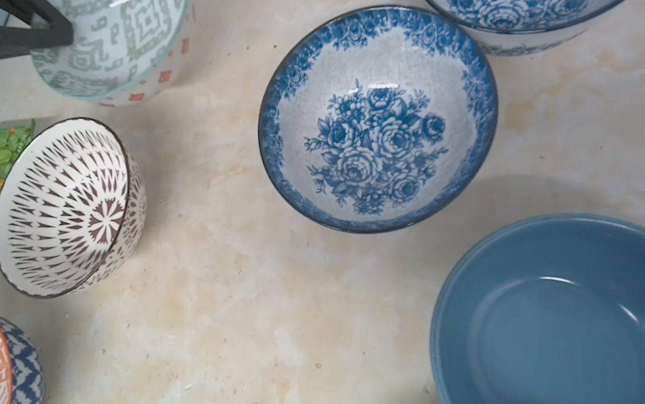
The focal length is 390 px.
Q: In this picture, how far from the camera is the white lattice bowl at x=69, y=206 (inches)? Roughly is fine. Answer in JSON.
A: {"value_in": 10}
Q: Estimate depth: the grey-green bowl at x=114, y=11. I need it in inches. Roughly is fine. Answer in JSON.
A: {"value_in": 11}
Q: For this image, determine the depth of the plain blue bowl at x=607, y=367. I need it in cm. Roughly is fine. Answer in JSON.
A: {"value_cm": 20}
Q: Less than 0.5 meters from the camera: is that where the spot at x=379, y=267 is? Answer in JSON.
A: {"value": true}
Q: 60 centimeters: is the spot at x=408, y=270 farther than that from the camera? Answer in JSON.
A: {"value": false}
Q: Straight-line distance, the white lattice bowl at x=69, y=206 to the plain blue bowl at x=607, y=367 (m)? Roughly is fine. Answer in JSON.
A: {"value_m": 0.32}
